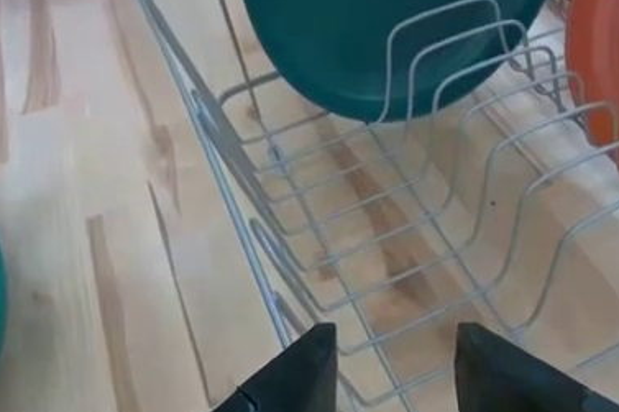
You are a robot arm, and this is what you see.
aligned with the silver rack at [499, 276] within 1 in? no
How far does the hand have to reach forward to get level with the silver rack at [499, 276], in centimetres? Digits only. 17.4
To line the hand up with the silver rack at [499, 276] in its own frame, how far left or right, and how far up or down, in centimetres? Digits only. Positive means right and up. 6.2, -5.8
